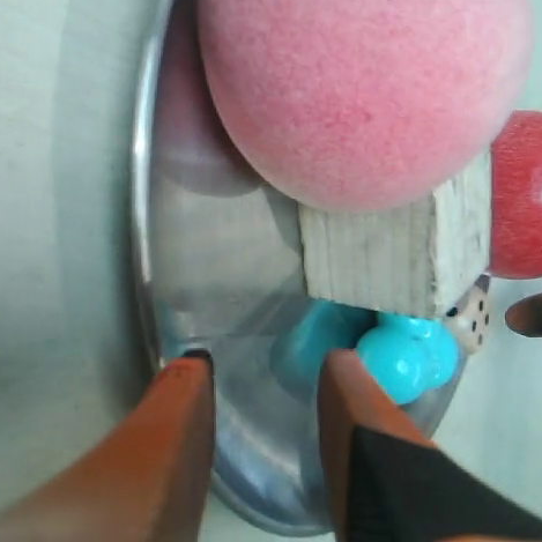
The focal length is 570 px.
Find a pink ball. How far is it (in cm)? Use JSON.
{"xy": [357, 96], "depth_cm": 11.8}
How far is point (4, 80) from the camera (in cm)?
11.5
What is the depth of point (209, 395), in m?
0.11
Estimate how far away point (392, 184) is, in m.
0.13
